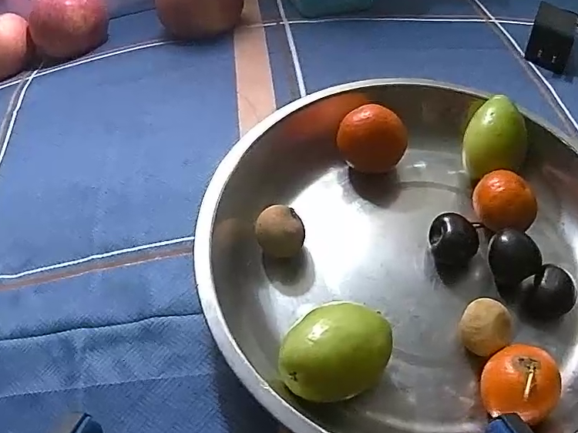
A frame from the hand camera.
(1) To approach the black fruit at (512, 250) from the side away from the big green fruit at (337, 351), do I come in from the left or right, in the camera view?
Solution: right
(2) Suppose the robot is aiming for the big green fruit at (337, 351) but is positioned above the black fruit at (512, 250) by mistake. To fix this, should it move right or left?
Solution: left
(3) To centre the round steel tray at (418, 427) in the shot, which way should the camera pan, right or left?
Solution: right
